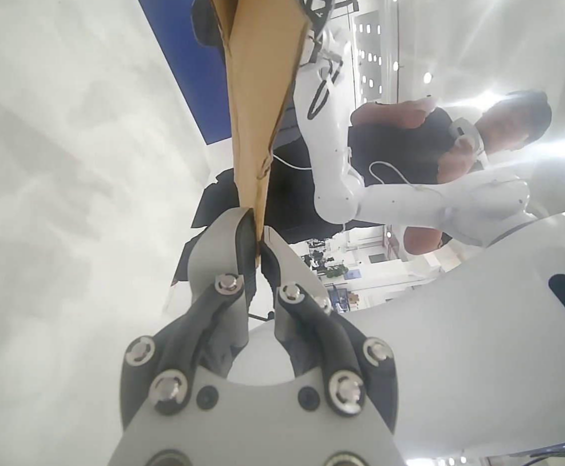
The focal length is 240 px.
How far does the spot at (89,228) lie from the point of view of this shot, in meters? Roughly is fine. Around 0.22m.
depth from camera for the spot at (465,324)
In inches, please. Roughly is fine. Around 12in.
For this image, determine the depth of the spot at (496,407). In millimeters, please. Around 255mm.
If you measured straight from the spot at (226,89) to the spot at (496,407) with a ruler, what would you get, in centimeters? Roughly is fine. Around 77cm.
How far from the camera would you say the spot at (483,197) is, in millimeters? Around 442mm.
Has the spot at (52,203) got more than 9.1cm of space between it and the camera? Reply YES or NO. YES.
